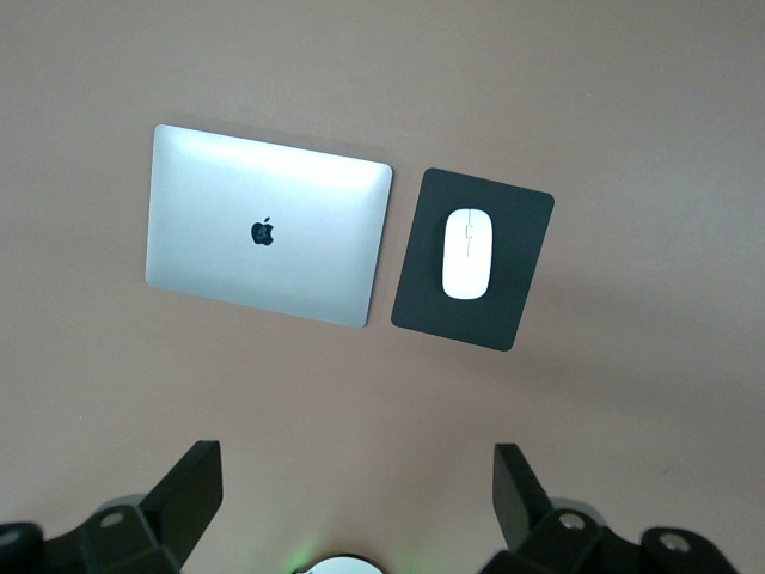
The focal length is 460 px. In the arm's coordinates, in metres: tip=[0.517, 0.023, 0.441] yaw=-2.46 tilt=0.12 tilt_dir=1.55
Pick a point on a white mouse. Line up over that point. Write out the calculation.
White mouse: at (469, 233)
Going straight down, the gripper lands at: (404, 278)
Error right in the image ≈ 0.081 m
Error up in the image ≈ 0.059 m
Image right, in the arm's axes = (cos(yaw), sin(yaw)) = (cos(-2.46), sin(-2.46)) = (-0.777, -0.630)
Image up, in the arm's axes = (-sin(yaw), cos(yaw)) = (0.630, -0.777)
Move = error right × image right + error up × image up = 0.081 × (-0.777, -0.630) + 0.059 × (0.630, -0.777) = (-0.026, -0.097) m
Goal = tip + move = (0.517, 0.023) + (-0.026, -0.097) = (0.491, -0.074) m
Distance to move = √((-0.026)² + (-0.097)²) = 0.100 m
Lined up before the move (within 0.02 m)? 0.100 ≥ 0.02, so no
